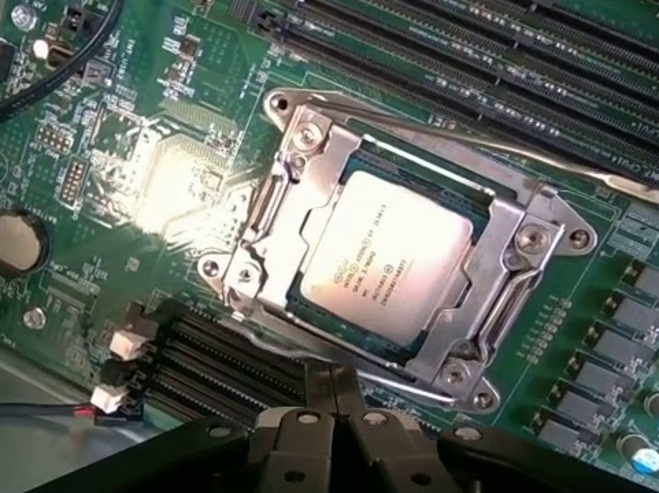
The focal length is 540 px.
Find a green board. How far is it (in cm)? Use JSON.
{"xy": [70, 212], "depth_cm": 18.1}
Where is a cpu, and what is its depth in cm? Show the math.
Location: (389, 252)
Edges: (353, 324), (417, 195)
Size in the image = sqrt((417 - 353)^2 + (324 - 195)^2) = 144 px
Physical size: about 4.2 cm
Distance from the camera = focal length * physical size / size in the image = 540 * 4.2 / 144 = 15.8 cm
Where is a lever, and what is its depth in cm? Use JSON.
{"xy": [493, 145], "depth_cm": 14.9}
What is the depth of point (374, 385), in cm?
17.0
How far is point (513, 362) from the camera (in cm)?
16.1
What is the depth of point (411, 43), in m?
0.149
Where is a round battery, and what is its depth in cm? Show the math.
Location: (18, 238)
Edges: (16, 210), (16, 275)
Size in the image = 275 - 210 = 65 px
Physical size: about 2.3 cm
Distance from the camera = focal length * physical size / size in the image = 540 * 2.3 / 65 = 19.1 cm
